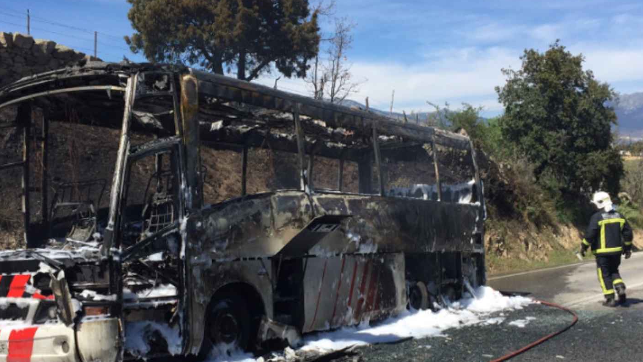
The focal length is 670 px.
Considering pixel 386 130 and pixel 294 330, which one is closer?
pixel 294 330

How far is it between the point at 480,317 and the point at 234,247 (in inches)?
190

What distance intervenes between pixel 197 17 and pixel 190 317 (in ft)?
70.9

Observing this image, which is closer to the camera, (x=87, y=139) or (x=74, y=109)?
(x=74, y=109)

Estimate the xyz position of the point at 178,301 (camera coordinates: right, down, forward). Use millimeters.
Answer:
(-1308, 1097, 6051)

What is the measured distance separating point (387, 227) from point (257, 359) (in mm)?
3180

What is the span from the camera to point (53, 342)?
17.7 feet

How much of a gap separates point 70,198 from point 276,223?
88.7 inches

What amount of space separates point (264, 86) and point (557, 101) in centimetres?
2298

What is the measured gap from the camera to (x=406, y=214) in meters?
9.76

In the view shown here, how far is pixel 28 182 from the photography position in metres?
7.45

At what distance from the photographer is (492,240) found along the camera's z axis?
70.5 ft

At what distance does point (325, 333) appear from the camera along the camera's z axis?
8301mm

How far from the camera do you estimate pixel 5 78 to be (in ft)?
47.2

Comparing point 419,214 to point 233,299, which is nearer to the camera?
point 233,299

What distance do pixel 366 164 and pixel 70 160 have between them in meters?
4.03

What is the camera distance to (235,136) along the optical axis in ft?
27.3

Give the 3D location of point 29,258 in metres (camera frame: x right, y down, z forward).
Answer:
(-2.52, 0.67, 5.68)

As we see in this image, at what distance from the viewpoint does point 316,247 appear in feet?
25.9

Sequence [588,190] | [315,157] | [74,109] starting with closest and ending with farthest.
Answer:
1. [74,109]
2. [315,157]
3. [588,190]

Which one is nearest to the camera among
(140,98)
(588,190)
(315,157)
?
(140,98)

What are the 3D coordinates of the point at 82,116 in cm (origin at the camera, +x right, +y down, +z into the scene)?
(-272, -74, 755)

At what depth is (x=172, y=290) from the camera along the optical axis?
607 centimetres
